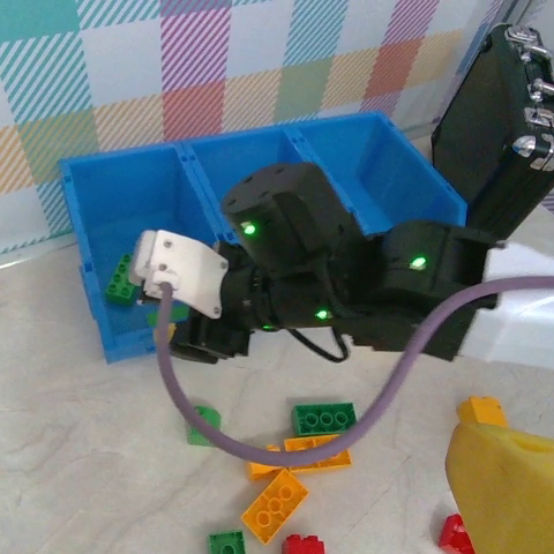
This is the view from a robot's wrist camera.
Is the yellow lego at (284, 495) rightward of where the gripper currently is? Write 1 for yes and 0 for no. 1
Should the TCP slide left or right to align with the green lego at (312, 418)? right
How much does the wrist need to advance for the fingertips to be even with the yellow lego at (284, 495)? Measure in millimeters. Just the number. 227
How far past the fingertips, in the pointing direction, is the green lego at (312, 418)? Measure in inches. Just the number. 11.6
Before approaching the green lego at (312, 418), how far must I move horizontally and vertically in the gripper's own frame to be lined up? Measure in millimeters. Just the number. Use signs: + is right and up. (102, -269)
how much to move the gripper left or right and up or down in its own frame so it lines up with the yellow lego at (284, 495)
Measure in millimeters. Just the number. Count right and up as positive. (66, -301)
